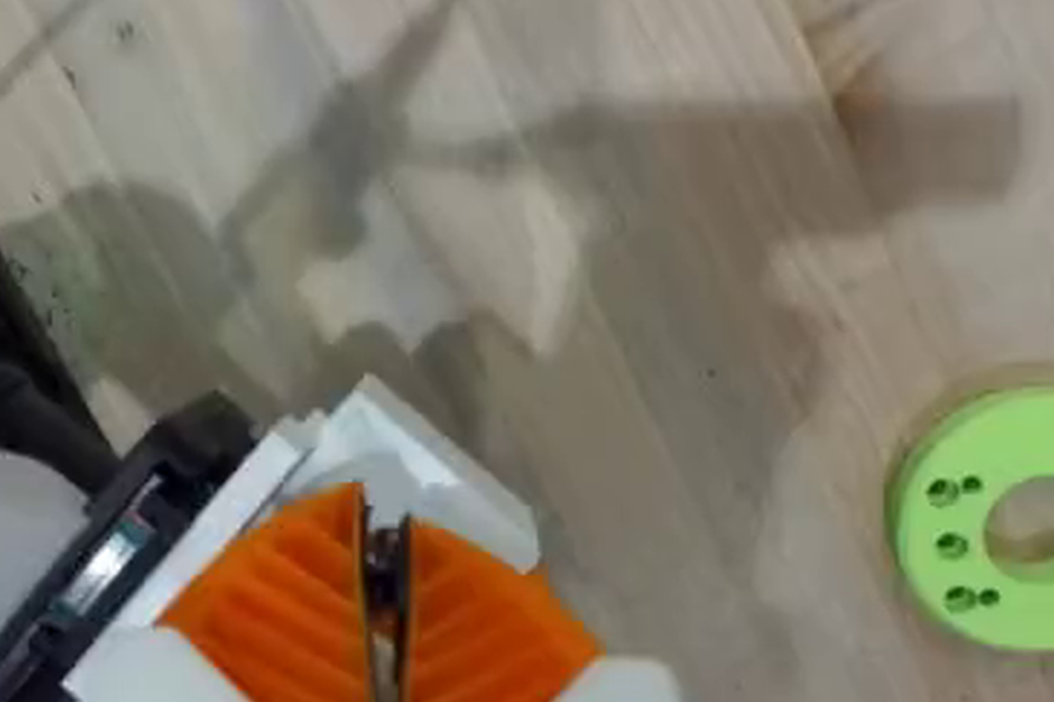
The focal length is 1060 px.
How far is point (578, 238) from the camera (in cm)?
36.3
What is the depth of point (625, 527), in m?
0.387
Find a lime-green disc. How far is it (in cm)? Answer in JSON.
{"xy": [1041, 599], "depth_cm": 34.6}
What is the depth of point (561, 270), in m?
0.367
